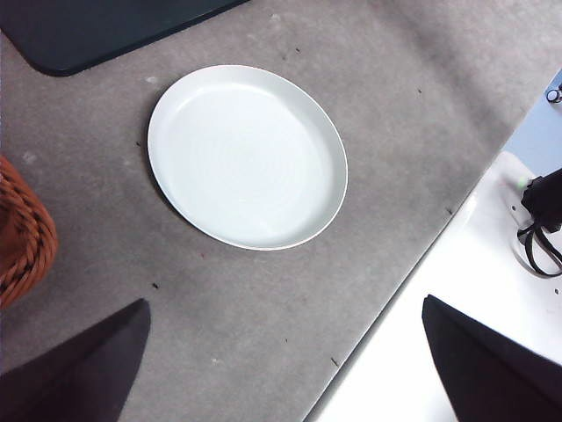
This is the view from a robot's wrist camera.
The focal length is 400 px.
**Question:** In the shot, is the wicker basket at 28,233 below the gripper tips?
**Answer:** No.

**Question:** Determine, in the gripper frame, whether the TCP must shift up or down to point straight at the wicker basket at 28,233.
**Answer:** You'd move down.

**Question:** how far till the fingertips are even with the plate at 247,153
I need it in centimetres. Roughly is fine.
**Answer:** About 26 cm along the axis.

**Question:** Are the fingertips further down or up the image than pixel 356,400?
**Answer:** The fingertips are further up in the image.

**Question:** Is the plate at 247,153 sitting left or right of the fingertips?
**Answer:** Left for the plate at 247,153.

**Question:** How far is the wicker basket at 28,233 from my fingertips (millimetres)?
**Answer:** About 185 mm straight-line.

